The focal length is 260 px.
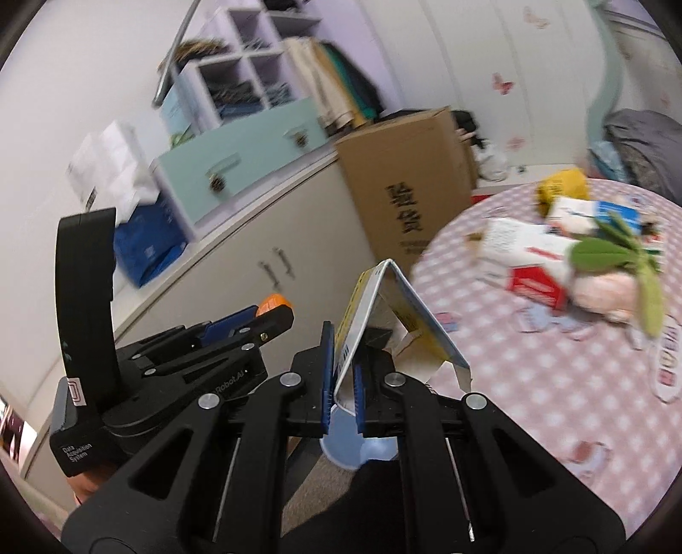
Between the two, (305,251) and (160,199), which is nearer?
(160,199)

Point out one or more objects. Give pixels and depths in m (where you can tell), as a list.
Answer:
- pink checked cloth (532, 384): 0.147 m
- light blue bin (357, 443): 0.719 m
- green plush toy (613, 260)
- orange cap (275, 304): 0.186 m

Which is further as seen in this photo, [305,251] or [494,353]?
[305,251]

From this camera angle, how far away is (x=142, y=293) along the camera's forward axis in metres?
0.539

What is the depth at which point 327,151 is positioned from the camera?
112.5 centimetres

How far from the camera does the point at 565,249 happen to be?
17.3 centimetres

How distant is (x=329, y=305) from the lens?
101.2 cm

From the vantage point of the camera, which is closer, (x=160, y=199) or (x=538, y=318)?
(x=538, y=318)

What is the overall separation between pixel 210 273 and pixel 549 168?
1.629 meters

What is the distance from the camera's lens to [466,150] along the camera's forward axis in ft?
3.521

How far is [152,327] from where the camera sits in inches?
19.26

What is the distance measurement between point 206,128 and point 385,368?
0.925 m

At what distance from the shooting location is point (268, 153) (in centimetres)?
86.9

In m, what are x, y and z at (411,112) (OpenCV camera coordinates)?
(0.370, -0.808, 1.216)

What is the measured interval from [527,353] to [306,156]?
1047 millimetres

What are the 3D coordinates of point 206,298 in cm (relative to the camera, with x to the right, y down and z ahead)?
(-35.3, 9.3, 61.3)

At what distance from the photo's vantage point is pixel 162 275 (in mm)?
587

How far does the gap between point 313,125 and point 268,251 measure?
615 mm
